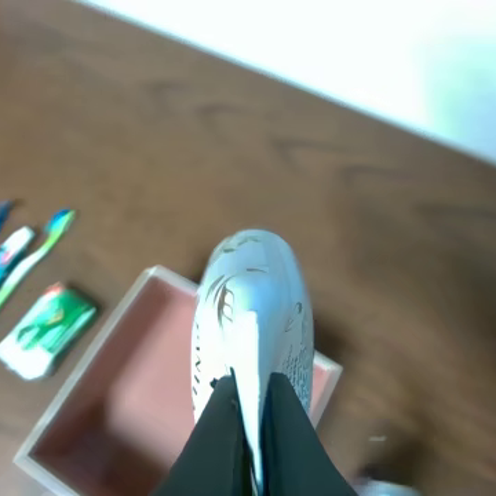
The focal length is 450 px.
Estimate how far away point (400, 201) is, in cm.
53.8
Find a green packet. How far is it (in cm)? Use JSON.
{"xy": [51, 325], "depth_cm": 46.0}
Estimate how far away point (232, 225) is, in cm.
53.2
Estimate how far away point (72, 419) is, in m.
0.408
